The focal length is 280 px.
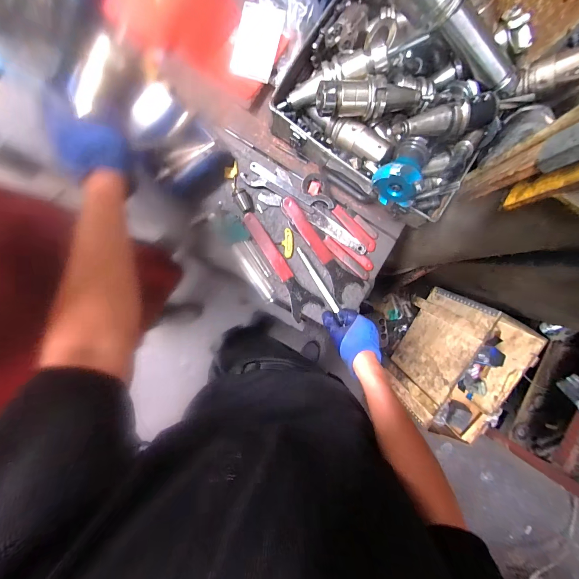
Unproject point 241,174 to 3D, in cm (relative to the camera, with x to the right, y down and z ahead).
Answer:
(-9.4, -22.8, 57.2)

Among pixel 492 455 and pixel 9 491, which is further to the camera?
pixel 492 455

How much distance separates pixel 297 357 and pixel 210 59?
0.614m

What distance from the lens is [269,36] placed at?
54.9 centimetres

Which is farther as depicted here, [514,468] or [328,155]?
[514,468]

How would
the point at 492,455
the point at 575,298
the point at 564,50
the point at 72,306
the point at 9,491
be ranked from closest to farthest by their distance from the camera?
1. the point at 9,491
2. the point at 72,306
3. the point at 564,50
4. the point at 575,298
5. the point at 492,455

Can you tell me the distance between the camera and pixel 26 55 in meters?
0.526

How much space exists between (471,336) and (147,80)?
3.836 ft

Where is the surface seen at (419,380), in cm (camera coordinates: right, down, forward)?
(52.9, 37.1, 111.9)

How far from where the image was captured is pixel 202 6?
1.763 ft

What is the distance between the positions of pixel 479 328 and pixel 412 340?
1.047 ft

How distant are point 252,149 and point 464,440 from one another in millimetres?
1257

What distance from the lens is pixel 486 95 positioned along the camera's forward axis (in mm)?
445

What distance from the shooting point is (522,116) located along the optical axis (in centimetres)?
46.5

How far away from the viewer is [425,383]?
3.557ft

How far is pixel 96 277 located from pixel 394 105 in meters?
0.514

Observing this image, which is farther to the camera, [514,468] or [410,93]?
[514,468]

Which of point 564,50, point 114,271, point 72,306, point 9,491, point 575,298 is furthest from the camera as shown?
point 575,298

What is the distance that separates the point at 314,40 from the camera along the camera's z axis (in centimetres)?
51.7

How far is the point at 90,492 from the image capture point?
18.7cm

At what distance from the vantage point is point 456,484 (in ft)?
4.641

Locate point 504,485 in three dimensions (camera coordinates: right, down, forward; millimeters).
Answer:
(1107, 1010, 1392)

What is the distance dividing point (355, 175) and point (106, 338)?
47.2 centimetres
